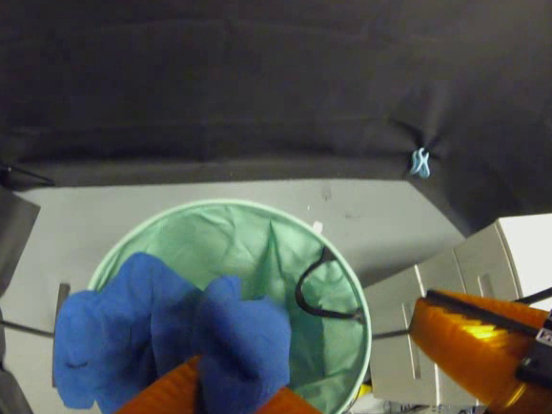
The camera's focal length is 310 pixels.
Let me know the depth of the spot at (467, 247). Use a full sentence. From the viewpoint of this photo, the spot at (467, 247) is 0.488m away.
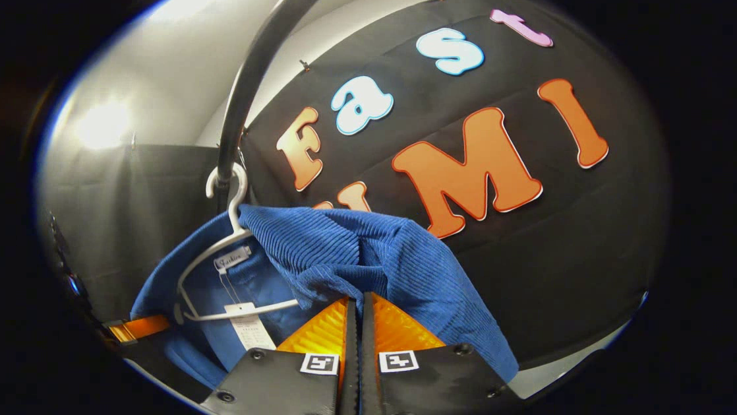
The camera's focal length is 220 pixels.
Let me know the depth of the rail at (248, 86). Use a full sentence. From the viewpoint of this photo, the rail at (248, 86) is 0.110m away.
